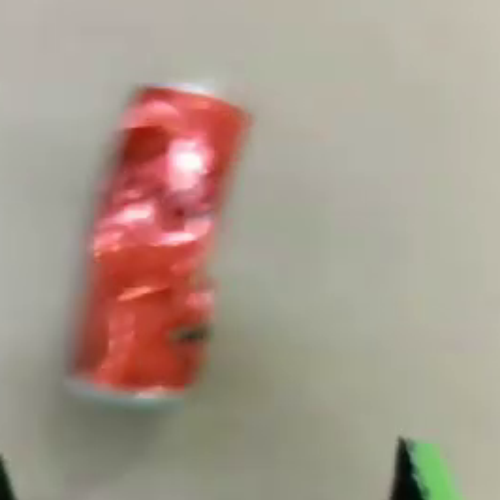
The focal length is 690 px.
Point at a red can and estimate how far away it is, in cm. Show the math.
Pixel: (156, 241)
Endpoints: (126, 405), (185, 84)
Size in pixels = sqrt((185 - 126)^2 + (405 - 84)^2) = 326 px
Actual size: about 13.1 cm
Depth = focal length * actual size / size in pixels = 690 * 13.1 / 326 = 27.7 cm
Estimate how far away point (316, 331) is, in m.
0.33
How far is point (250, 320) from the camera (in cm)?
32.2
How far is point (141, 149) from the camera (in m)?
0.27
